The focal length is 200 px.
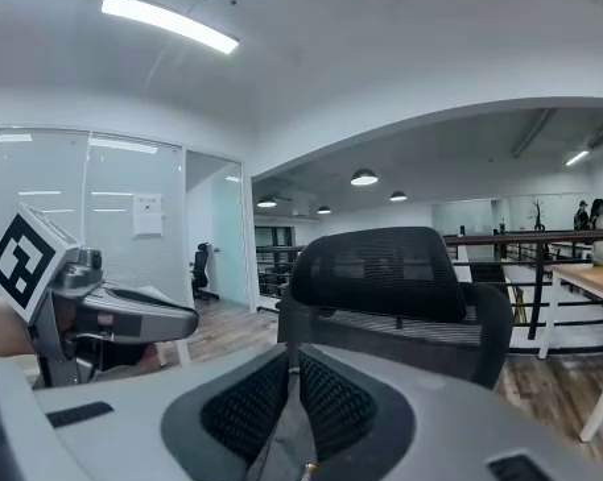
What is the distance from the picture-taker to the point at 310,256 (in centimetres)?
45.3

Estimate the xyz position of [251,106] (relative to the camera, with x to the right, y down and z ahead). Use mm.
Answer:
(-850, -2368, 3077)

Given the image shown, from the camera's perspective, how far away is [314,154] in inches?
97.72

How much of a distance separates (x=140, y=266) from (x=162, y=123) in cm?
180.5

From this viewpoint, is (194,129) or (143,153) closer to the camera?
(143,153)

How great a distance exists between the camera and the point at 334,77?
2.134 meters

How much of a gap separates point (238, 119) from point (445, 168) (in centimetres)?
528.9

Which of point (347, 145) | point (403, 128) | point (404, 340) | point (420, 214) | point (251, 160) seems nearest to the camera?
point (404, 340)

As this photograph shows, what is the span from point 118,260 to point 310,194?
17.012 ft

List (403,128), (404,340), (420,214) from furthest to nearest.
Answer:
(420,214) → (403,128) → (404,340)

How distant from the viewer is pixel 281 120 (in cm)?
272.7

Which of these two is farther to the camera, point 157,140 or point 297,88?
point 297,88

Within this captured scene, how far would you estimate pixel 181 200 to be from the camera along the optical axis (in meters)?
2.207

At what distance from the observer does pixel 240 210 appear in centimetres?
298.0

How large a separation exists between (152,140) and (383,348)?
9.291 ft

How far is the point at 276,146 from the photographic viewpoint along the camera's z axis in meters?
2.793

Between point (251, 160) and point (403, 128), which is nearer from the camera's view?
point (403, 128)

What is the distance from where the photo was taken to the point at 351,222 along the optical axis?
6.136 meters

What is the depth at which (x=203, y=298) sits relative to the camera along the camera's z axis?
3.702 meters

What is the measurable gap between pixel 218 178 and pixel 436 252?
139.26 inches

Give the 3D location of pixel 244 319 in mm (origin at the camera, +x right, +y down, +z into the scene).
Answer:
(-806, 1129, 2641)

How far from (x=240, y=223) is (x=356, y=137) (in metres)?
2.016

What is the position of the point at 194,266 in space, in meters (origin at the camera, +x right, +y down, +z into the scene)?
(-2.067, 0.498, 3.527)
